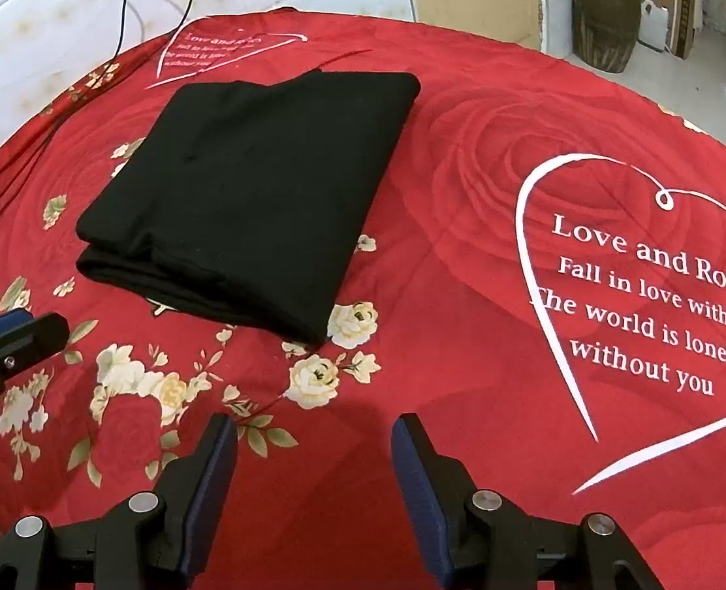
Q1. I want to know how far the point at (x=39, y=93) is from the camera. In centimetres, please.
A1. 38.9 cm

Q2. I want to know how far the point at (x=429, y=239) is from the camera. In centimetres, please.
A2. 21.2 cm

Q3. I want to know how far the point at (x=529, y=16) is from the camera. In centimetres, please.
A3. 116.1 cm

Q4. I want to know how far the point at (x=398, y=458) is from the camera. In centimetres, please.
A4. 10.9 cm

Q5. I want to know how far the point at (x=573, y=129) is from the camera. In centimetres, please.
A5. 24.4 cm

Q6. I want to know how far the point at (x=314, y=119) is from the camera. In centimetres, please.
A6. 23.5 cm

